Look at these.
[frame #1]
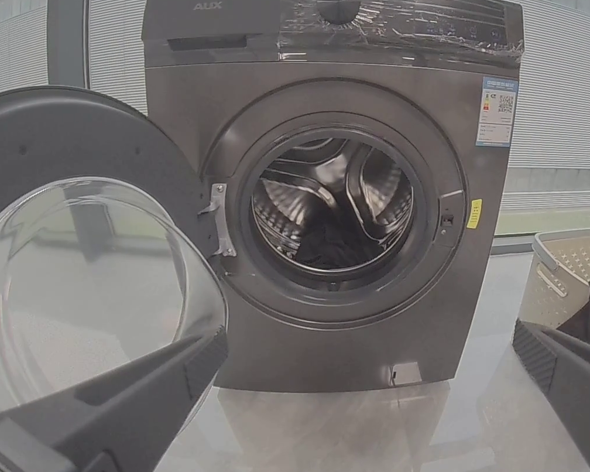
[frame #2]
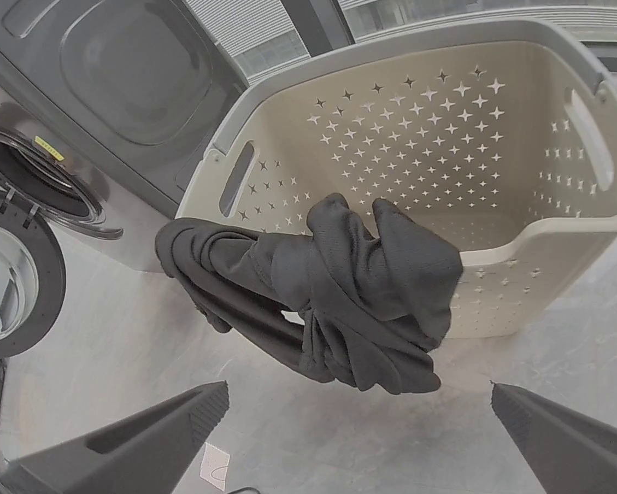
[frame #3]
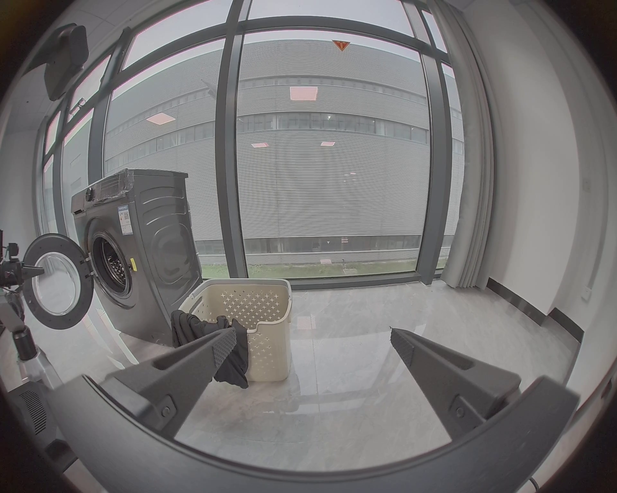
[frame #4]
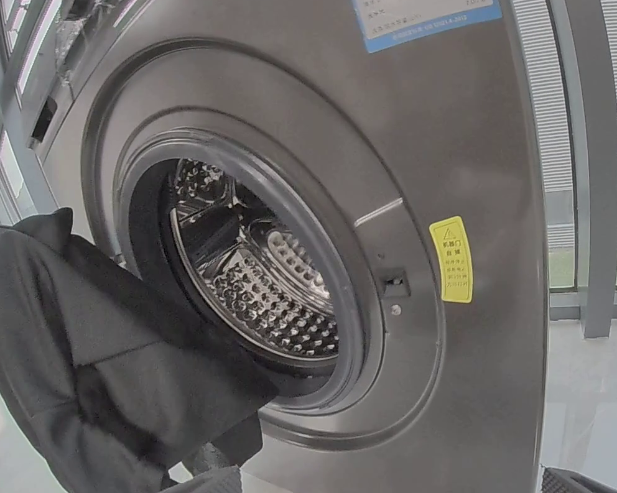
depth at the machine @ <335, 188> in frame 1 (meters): 0.745
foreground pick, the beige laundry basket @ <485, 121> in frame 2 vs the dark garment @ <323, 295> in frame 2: dark garment
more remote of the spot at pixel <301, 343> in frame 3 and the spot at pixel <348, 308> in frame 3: spot at pixel <348, 308> in frame 3
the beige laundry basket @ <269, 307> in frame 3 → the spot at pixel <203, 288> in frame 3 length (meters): 0.288
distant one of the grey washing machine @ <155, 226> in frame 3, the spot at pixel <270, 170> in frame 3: spot at pixel <270, 170> in frame 3
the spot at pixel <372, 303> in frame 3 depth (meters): 1.027
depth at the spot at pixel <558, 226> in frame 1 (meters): 1.142
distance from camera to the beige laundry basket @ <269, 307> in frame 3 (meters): 0.694
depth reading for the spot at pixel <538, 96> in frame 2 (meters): 0.220
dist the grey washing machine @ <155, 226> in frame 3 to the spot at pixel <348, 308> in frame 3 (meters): 1.101
